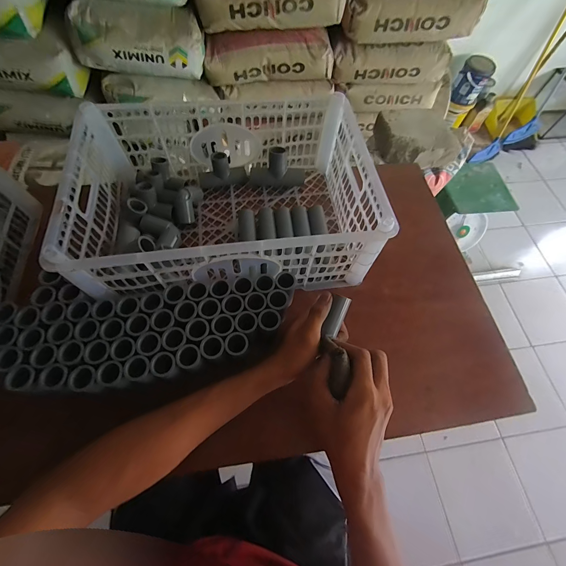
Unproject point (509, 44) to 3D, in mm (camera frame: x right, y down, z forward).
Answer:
(1294, -1365, 1602)

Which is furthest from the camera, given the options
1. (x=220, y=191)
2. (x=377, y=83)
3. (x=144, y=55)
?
(x=377, y=83)

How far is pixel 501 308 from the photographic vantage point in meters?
1.245

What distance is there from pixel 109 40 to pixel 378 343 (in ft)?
3.377

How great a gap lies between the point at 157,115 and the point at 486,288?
4.690 feet

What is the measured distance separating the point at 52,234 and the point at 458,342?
55.0cm

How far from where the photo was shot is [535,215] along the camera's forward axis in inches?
66.29

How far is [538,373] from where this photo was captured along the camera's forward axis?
1127 mm

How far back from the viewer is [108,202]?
0.418 metres

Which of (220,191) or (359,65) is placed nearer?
(220,191)

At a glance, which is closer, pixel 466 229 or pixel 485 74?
pixel 466 229

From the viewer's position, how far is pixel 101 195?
1.332 feet

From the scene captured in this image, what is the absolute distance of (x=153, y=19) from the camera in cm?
76.5

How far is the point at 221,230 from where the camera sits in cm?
48.5

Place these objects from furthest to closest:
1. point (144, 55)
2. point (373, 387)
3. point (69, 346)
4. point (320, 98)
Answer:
point (144, 55) > point (320, 98) > point (69, 346) > point (373, 387)

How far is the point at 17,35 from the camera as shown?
2.382 ft

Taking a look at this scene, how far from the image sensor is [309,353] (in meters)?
0.333

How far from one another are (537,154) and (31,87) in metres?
2.542

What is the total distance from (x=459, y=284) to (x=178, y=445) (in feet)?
1.567

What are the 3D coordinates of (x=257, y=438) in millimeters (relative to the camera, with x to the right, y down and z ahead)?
(-33, 199, 359)

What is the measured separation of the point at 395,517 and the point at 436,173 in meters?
1.163

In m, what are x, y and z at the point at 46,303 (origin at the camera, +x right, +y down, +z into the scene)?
(-0.288, 0.025, 0.341)

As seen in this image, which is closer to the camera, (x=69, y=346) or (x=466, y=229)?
(x=69, y=346)
